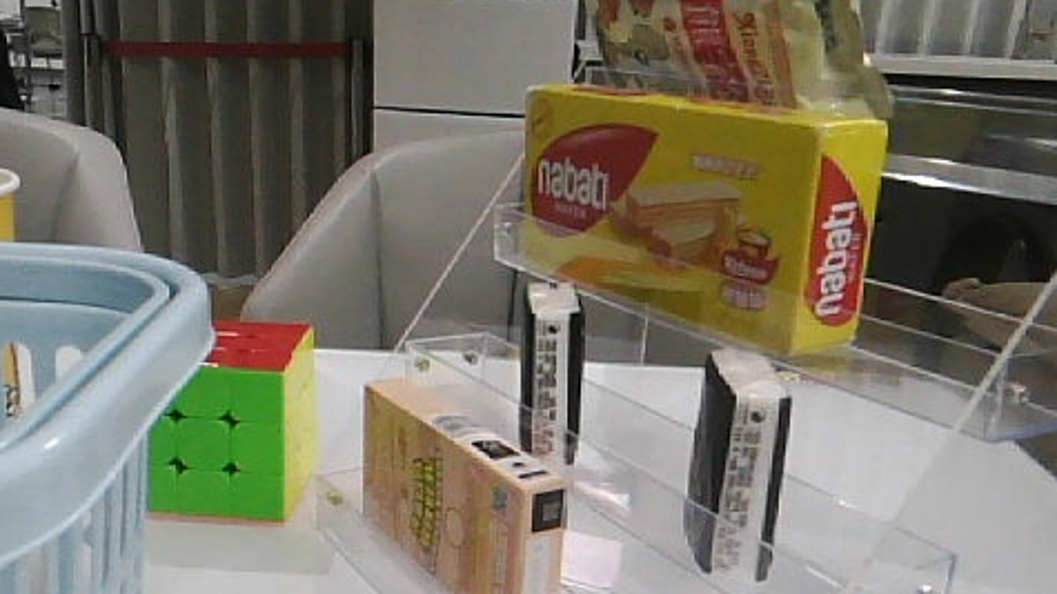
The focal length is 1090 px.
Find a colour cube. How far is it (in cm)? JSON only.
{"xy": [232, 417], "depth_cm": 58.7}
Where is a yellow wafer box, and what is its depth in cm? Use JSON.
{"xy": [697, 205], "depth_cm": 46.9}
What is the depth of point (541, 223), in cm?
56.7
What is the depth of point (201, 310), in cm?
34.4
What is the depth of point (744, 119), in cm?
43.8
